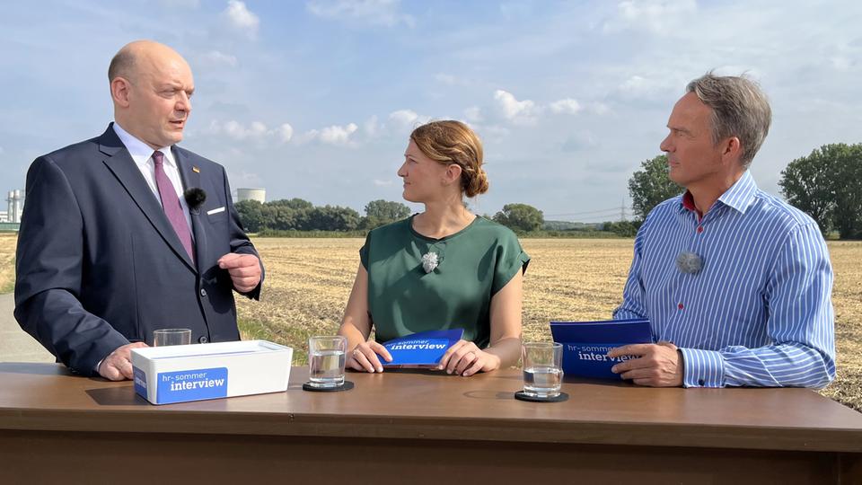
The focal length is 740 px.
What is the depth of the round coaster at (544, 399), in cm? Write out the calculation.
Edges: (513, 396), (568, 398)
Real size ≈ 16.8 cm
Size in the image = √((568 − 513)² + (398 − 396)²) = 55 px
Distance = focal length × real size / size in the image = 740 × 16.8 / 55 = 226.0 cm
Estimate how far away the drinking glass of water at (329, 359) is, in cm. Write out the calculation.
Edges: (326, 335), (326, 389)
Real size ≈ 17.5 cm
Size in the image = 389 − 335 = 54 px
Distance = focal length × real size / size in the image = 740 × 17.5 / 54 = 239.8 cm
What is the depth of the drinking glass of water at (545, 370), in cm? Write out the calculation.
Edges: (543, 342), (543, 398)
Real size ≈ 17.6 cm
Size in the image = 398 − 342 = 56 px
Distance = focal length × real size / size in the image = 740 × 17.6 / 56 = 232.6 cm
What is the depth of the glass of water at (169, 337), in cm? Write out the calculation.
Edges: (152, 338), (191, 335)
Real size ≈ 13.5 cm
Size in the image = √((191 − 152)² + (338 − 335)²) = 39 px
Distance = focal length × real size / size in the image = 740 × 13.5 / 39 = 256.2 cm
